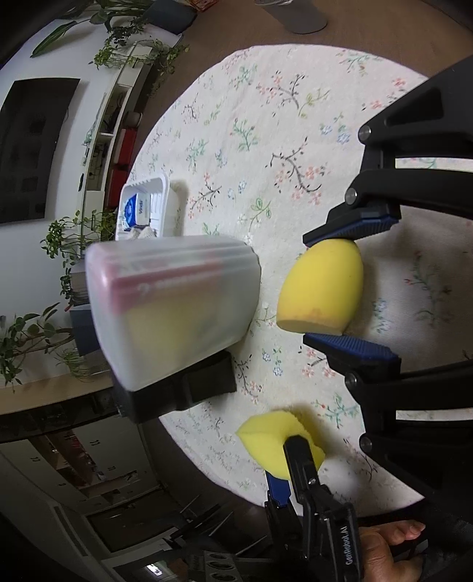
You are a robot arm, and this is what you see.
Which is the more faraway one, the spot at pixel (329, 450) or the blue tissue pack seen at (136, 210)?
blue tissue pack seen at (136, 210)
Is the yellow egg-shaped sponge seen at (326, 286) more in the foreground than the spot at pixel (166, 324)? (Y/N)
Y
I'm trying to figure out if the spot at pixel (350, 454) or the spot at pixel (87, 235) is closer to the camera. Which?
spot at pixel (350, 454)
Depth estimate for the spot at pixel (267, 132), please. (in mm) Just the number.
159
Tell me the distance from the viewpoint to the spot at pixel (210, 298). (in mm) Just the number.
152
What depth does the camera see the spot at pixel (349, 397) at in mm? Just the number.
145
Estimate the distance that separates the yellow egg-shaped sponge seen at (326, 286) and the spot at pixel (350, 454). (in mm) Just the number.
168
